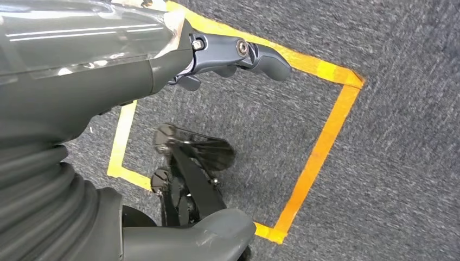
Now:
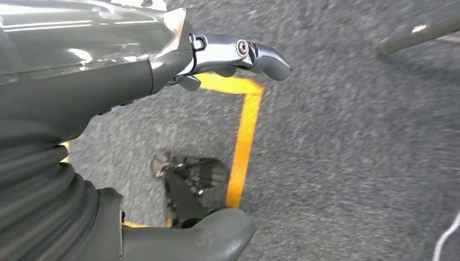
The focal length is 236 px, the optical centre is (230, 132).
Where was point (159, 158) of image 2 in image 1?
[164, 130]
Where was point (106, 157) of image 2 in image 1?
[109, 121]
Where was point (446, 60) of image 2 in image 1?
out of view
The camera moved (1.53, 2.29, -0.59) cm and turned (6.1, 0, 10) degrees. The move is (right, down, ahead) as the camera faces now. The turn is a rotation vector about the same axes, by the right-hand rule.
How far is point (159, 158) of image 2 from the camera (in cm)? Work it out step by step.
In image 1: (164, 130)
Lens distortion: small
Corrected for the turn = (164, 130) rotated by (-6.1, 0, -10) degrees = (166, 167)
Disparity in y = 167 - 158 = 9 px, too small to triangulate
Depth by eye ≈ 54.0 cm
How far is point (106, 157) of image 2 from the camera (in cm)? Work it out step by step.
In image 1: (109, 121)
Lens distortion: small
Corrected for the turn = (109, 121) rotated by (-6.1, 0, -10) degrees = (110, 167)
Disparity in y = 167 - 157 = 10 px
Pixels from centre = 167 - 132 = 35 px
Depth = (focal length × move down - pixels from centre × move ahead) / disparity = (236 × 2.29 - 35 × (-0.59)) / 10 = (540.44 - (-20.65)) / 10 = 561.09 / 10 = 56.1 cm
